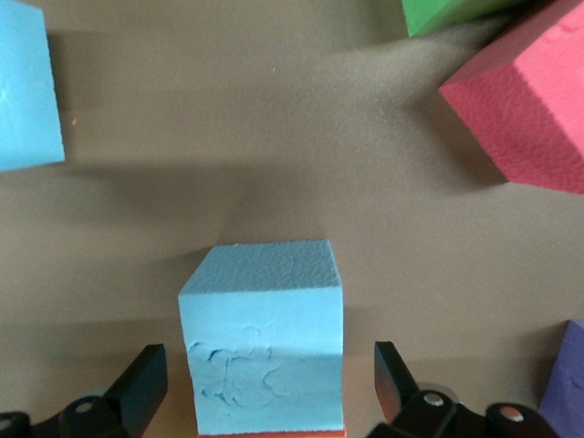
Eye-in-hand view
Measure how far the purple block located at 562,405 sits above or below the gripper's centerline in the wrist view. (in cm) down: 4.1 centimeters
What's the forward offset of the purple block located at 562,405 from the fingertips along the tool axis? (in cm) 1.7 centimeters
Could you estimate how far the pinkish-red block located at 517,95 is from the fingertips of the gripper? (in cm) 14.1 centimeters
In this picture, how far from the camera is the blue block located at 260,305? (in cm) 12.6 centimeters
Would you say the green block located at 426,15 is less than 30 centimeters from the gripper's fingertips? yes
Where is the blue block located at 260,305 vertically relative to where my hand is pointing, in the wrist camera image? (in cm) up: 3.4 centimeters
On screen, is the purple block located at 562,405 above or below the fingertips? below
